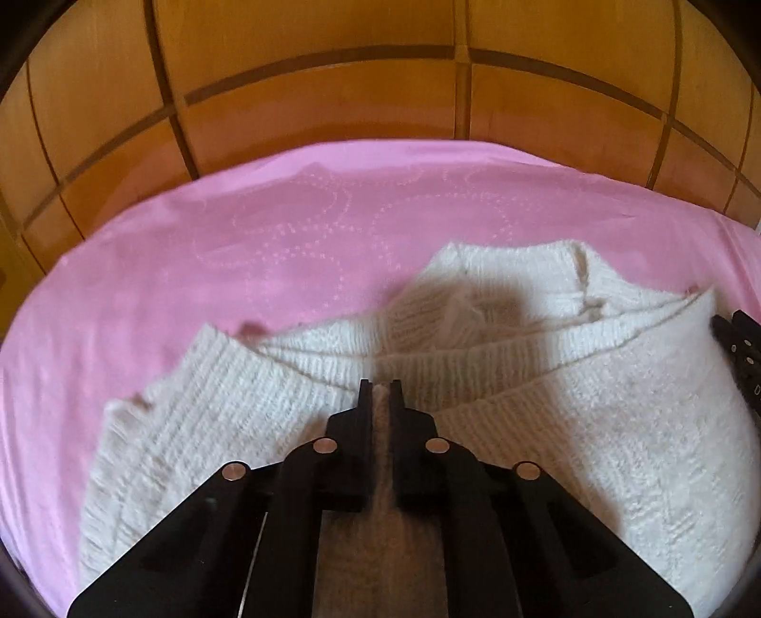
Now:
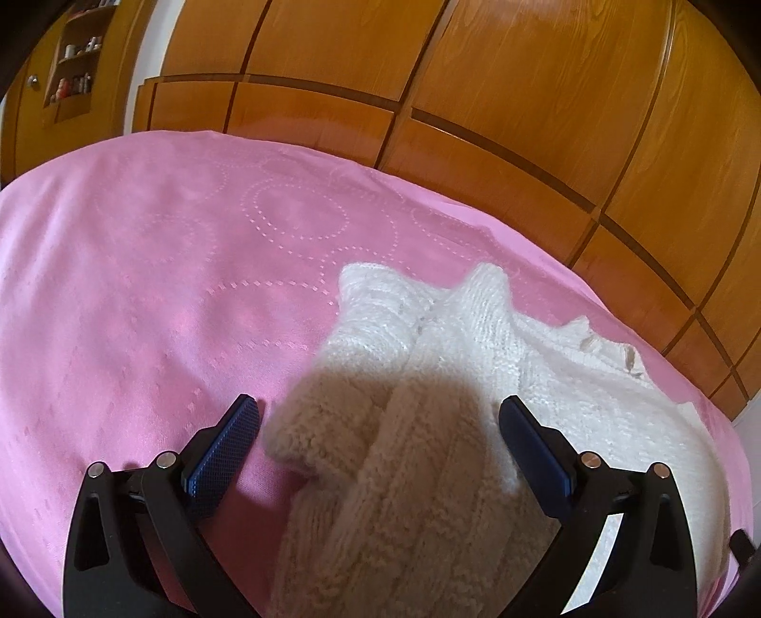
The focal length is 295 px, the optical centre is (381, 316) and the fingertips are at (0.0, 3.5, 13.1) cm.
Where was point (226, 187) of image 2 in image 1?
[58, 344]
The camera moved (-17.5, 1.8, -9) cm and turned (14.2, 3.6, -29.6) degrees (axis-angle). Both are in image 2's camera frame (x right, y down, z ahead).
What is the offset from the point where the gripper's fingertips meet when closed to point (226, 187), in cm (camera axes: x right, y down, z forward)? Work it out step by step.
Match in image 1: (58, 344)
Lens distortion: too large to triangulate
Depth by eye ≈ 24.1 cm
Right of the camera ≈ -15.3 cm
Down from the camera ≈ -12.7 cm
From the fingertips = (right, down, depth) − fingertips = (-15.3, -12.7, 24.1) − (0.0, 3.5, 13.1) = (-15.3, -16.2, 11.0) cm
If I closed now, would that point be between the fingertips? no
